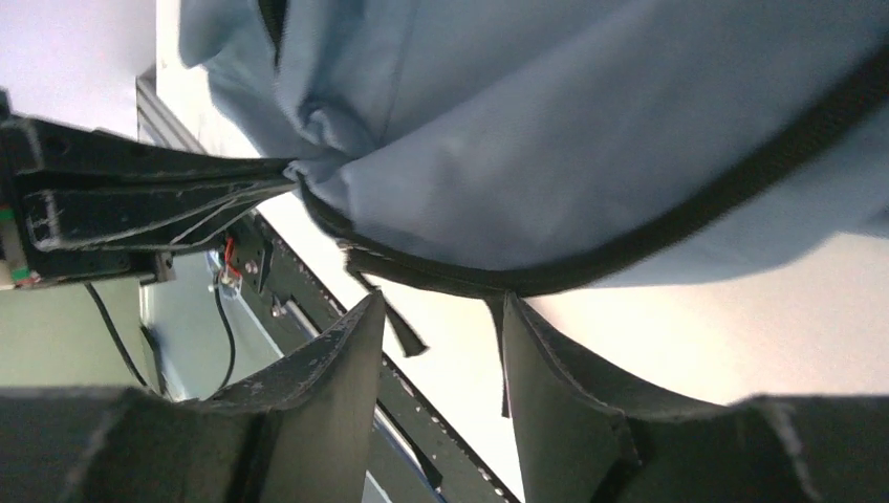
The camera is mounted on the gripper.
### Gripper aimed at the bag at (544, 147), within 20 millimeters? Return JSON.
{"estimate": false}

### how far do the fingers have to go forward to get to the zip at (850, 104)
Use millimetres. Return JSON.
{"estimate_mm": 34}

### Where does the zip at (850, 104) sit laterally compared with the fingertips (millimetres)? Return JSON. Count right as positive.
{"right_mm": 119}

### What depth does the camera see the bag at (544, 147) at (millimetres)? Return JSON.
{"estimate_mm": 167}

